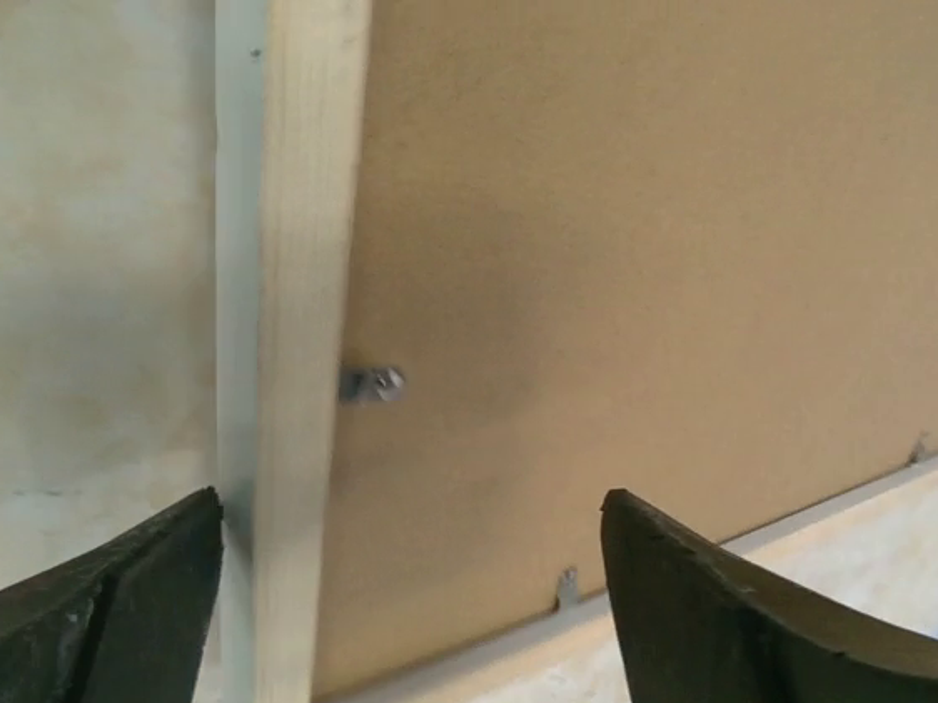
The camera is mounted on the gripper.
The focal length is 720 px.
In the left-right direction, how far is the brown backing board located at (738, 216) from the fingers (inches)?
3.4 inches to the right.
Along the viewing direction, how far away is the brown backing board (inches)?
7.7 inches.
